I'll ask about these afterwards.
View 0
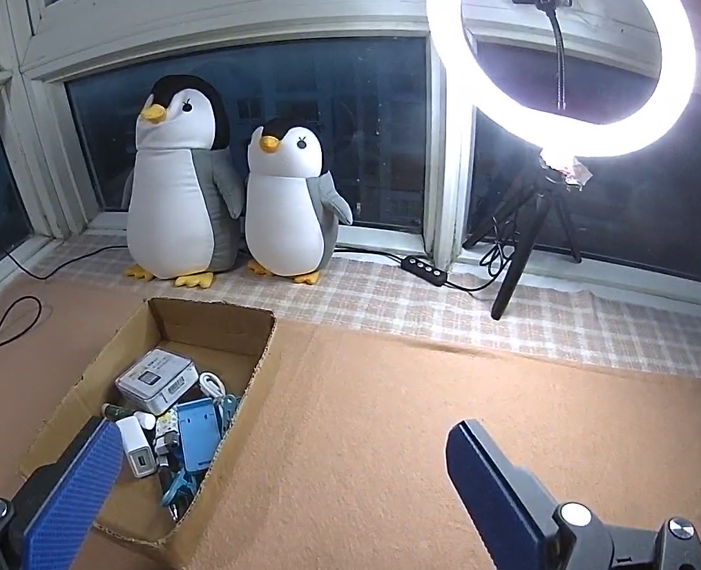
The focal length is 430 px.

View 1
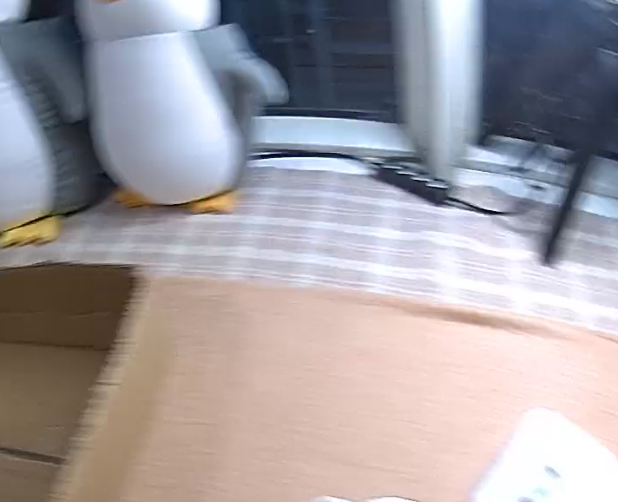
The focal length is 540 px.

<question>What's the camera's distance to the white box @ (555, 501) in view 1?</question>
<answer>About 20.4 centimetres.</answer>
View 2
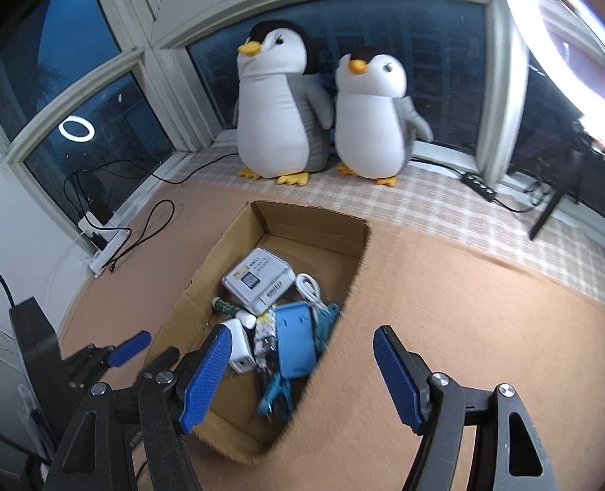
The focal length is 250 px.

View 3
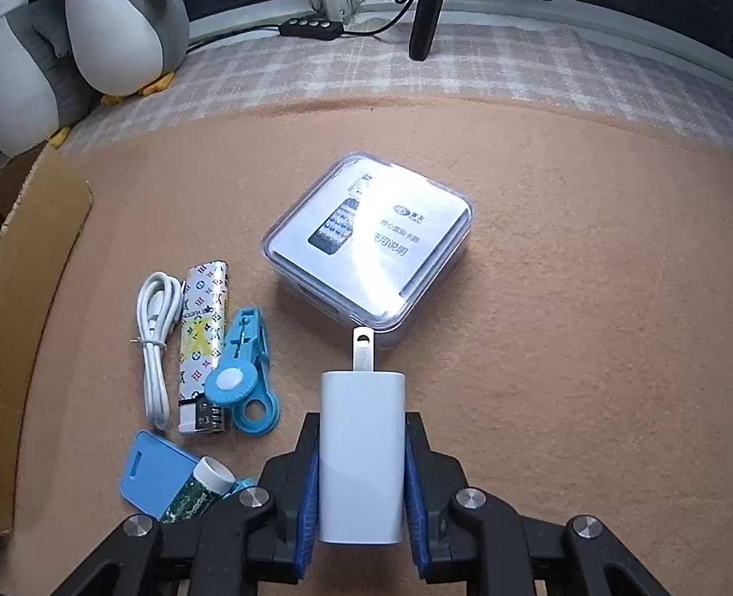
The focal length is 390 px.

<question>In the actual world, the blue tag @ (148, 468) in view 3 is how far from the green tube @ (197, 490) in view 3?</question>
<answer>My estimate is 4.1 centimetres.</answer>
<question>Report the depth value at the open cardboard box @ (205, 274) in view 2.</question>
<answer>Looks like 27.6 centimetres.</answer>
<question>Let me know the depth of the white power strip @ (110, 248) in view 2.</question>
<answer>The white power strip @ (110, 248) in view 2 sits about 43.8 centimetres away.</answer>
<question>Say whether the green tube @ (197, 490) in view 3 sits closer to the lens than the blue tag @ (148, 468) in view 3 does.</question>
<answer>yes</answer>
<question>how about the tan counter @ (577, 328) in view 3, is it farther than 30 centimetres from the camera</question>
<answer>no</answer>
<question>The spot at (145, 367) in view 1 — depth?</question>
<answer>Somewhere near 25.6 centimetres.</answer>
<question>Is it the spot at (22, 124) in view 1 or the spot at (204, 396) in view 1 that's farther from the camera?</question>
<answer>I think the spot at (22, 124) in view 1.</answer>
